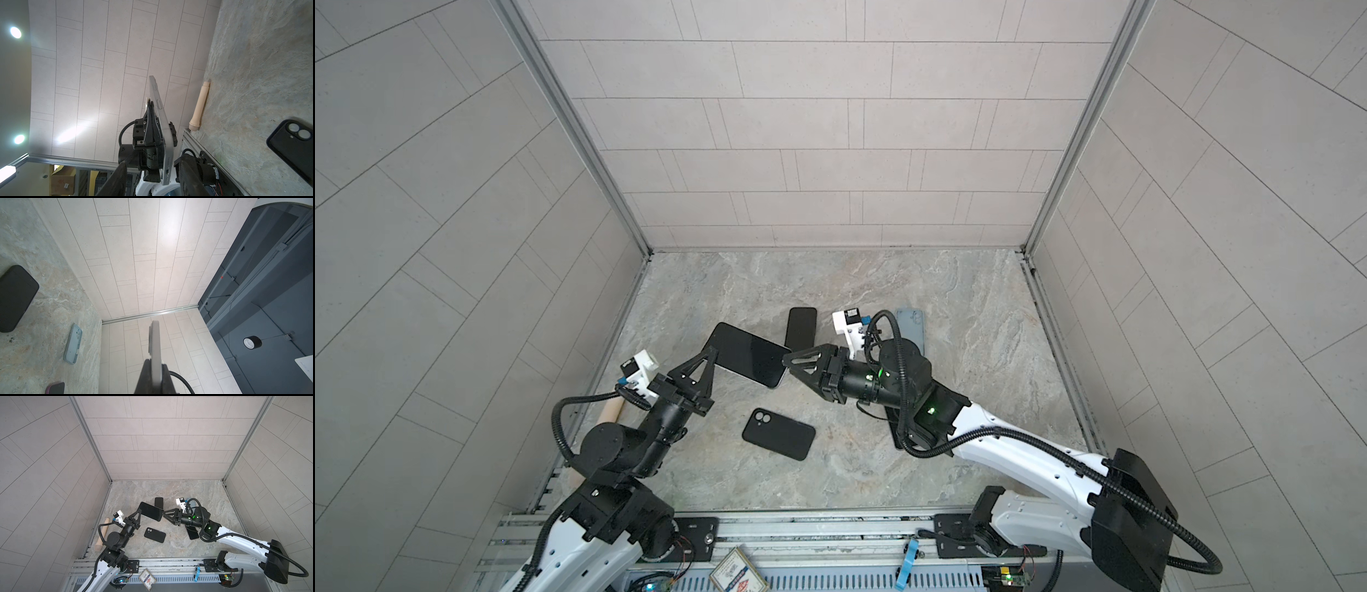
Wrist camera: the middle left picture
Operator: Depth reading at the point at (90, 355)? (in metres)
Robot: 0.640 meters
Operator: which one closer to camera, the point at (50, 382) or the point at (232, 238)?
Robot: the point at (50, 382)
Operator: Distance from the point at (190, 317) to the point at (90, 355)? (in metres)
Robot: 0.850 meters
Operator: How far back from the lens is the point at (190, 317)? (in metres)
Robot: 1.046 meters
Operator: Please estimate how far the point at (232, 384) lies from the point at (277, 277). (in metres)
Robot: 2.180 meters
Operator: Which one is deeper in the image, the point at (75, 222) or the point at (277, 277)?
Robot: the point at (277, 277)
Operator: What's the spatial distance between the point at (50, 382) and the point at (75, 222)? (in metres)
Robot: 0.548 meters
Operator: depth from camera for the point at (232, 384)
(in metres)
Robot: 0.770 meters
